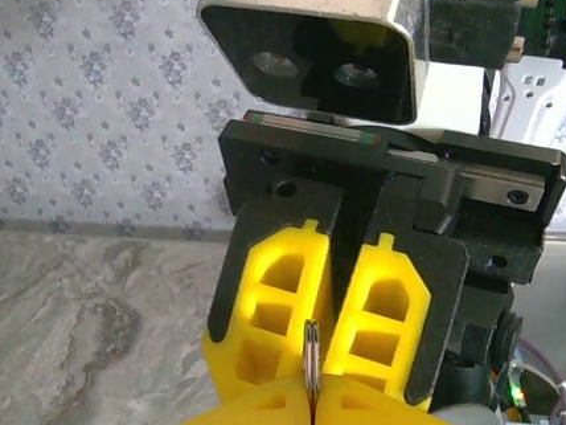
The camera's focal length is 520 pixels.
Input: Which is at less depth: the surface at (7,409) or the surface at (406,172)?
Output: The surface at (406,172)
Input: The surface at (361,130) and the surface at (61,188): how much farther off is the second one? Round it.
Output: 68 centimeters
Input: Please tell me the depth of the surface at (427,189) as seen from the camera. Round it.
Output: 13 centimeters
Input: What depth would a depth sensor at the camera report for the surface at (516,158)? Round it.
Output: 14 centimeters
